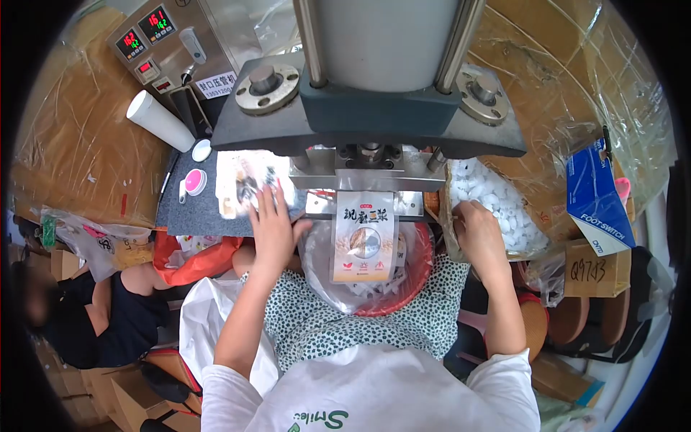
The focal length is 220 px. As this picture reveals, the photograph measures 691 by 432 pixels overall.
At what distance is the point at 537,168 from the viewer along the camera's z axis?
20.9cm

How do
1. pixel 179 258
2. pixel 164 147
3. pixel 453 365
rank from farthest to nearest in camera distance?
pixel 453 365 → pixel 179 258 → pixel 164 147

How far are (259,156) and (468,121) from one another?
0.39 metres

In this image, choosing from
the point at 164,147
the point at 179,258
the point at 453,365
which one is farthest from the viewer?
the point at 453,365

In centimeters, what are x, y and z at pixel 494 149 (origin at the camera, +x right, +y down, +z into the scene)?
(10.8, -5.0, 13.1)

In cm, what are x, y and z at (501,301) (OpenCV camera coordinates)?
(20.9, 11.4, 23.1)

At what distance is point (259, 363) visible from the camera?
467 mm

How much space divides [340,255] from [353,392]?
0.657 ft

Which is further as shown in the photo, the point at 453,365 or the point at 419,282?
the point at 453,365

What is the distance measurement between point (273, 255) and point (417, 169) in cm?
25.6

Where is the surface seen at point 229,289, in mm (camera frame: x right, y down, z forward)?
(-332, 203, 537)

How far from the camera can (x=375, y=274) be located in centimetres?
35.1

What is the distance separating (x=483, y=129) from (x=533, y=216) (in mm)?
257

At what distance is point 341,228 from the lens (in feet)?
1.11

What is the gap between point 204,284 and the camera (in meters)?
0.46

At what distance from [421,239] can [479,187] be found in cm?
26.8

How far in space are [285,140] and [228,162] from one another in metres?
0.33

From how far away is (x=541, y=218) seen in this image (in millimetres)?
256

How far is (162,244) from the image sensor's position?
533 millimetres

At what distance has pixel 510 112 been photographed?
0.14 m

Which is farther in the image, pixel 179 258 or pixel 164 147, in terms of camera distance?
pixel 179 258

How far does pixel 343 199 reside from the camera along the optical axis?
13.73 inches
